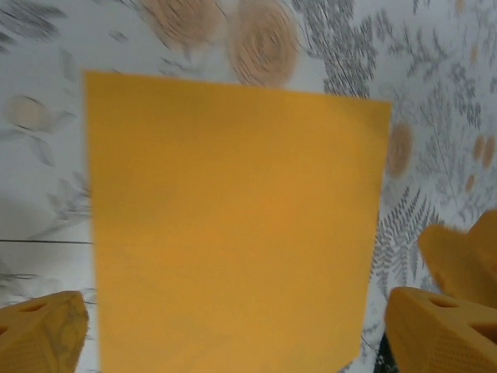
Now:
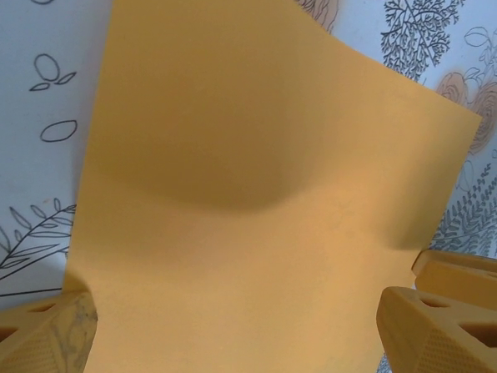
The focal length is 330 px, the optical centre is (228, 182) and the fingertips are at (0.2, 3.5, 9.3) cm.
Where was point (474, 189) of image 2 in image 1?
[399, 206]
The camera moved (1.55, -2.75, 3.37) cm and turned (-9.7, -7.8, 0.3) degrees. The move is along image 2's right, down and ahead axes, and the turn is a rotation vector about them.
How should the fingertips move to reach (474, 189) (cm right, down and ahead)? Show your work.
Same point in image 1: (399, 206)
Lens distortion: small
Without the rotation = (399, 206) rotated by (9.7, 7.8, -0.3) degrees = (461, 148)
Parallax in y = 148 - 189 = -41 px
Pixels from centre = 148 - 182 = -34 px
Depth = (focal length * move down - pixels from centre * move ahead) / parallax = (330 * (-2.75) - (-34) * 3.37) / (-41) = (-907.5 - (-114.58)) / (-41) = -792.92 / (-41) = 19.3 cm
Right of the camera ~ 14.6 cm
Down from the camera ~ 0.4 cm
Offset = (right, down, depth) - fingertips = (14.6, 0.4, 19.3) - (0.2, 3.5, 9.3) = (14.4, -3.1, 10.0) cm
Is that point where the fingertips would close? no
